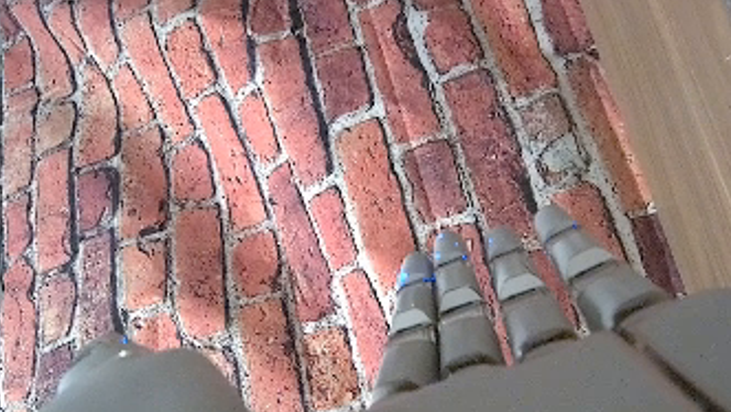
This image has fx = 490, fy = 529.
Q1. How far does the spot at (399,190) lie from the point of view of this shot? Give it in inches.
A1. It's roughly 22.0 in from the lens.

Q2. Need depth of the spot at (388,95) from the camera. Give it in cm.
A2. Somewhere near 59.5 cm.

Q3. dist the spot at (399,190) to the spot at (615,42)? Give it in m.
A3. Somewhere around 0.258 m.

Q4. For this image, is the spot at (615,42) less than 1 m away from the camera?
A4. yes

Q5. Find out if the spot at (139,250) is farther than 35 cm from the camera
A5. yes

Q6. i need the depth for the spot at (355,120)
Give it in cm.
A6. About 59.5 cm.

